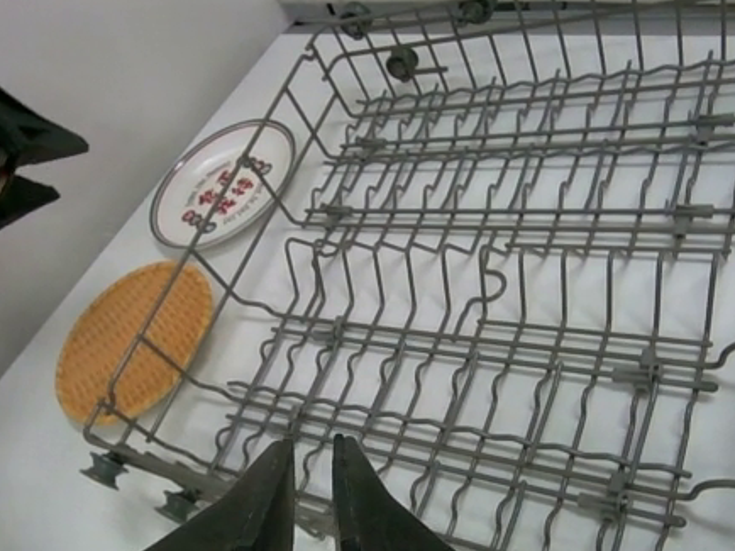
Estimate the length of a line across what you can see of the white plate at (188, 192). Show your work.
Real size ~ 18.1 cm
Opposite edges: (151, 226), (294, 145)
Size in the image = sqrt((294 - 151)**2 + (226 - 145)**2) = 164 px
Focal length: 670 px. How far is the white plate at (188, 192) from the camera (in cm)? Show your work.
Distance = focal length * real size / size in the image = 670 * 18.1 / 164 = 73.9 cm
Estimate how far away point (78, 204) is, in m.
0.759
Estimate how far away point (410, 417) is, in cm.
46.1
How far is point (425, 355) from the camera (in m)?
0.488
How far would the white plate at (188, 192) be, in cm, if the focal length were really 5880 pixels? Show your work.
Distance = focal length * real size / size in the image = 5880 * 18.1 / 164 = 649.0 cm
